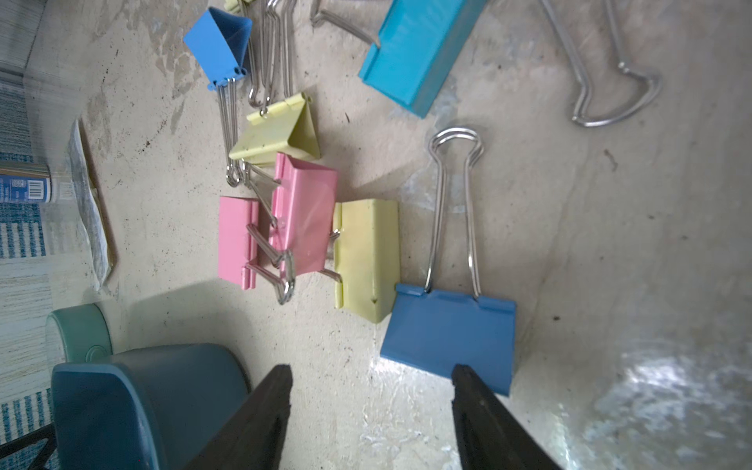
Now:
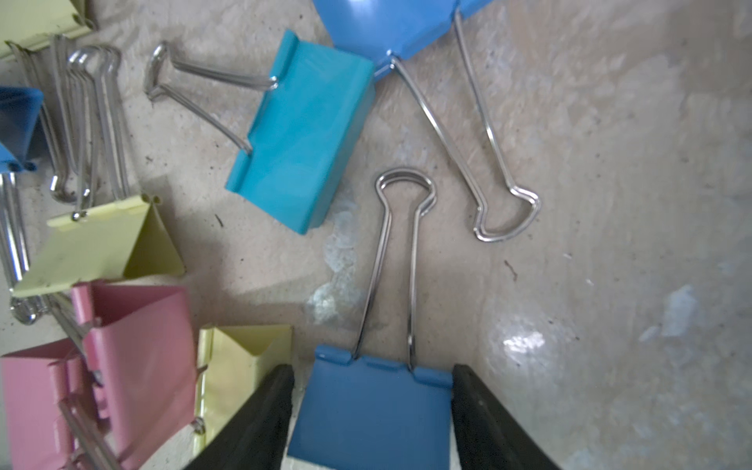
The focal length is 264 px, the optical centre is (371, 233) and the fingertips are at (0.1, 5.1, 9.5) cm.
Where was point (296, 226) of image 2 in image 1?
[406, 101]
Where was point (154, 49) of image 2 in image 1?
out of view
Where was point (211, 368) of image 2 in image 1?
[341, 234]
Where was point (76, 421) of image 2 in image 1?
[259, 238]
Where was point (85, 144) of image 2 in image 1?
[270, 66]
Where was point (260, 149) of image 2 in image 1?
[386, 44]
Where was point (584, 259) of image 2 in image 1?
[714, 147]
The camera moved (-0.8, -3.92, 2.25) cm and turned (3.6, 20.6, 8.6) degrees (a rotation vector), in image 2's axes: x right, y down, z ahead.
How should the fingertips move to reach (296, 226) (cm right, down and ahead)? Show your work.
In image 1: (406, 101)
Lens distortion: small, but non-square pixels can throw off triangulation
Estimated depth ≈ 8.2 cm
Right of the camera = (x - centre x) * depth / focal length = (296 - 371) * 8.2 / 264 = -2.3 cm
Down from the camera = (y - centre y) * depth / focal length = (226 - 233) * 8.2 / 264 = -0.2 cm
From the fingertips = (right, down, depth) - fingertips = (-2.3, -0.2, 8.2) - (0.1, 5.1, 9.5) = (-2.4, -5.3, -1.3) cm
Between the fingers? no
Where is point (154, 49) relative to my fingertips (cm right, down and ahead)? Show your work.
In image 1: out of view, so can't triangulate
Estimated depth ≈ 11.2 cm
Right of the camera ≈ -9.2 cm
Down from the camera ≈ -7.3 cm
From the fingertips = (right, down, depth) - fingertips = (-9.2, -7.3, 11.2) - (0.1, 5.1, 9.5) = (-9.3, -12.4, 1.7) cm
Between the fingers? no
